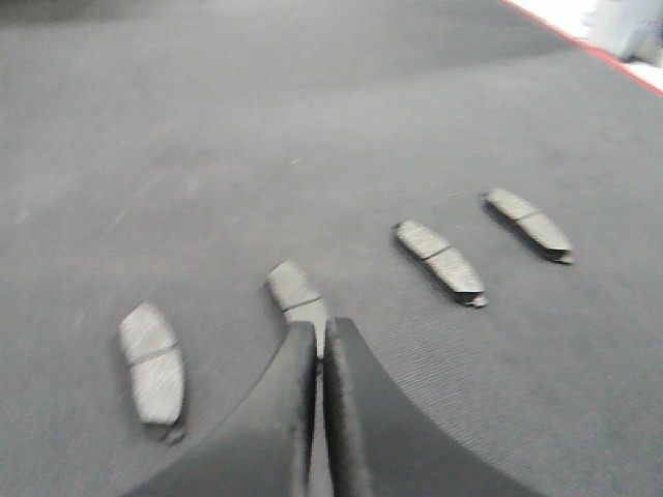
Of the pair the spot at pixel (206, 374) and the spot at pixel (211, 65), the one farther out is the spot at pixel (211, 65).
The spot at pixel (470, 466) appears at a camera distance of 7 cm.
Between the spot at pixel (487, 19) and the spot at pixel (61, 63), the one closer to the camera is the spot at pixel (61, 63).
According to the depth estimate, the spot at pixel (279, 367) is 10 cm from the camera.
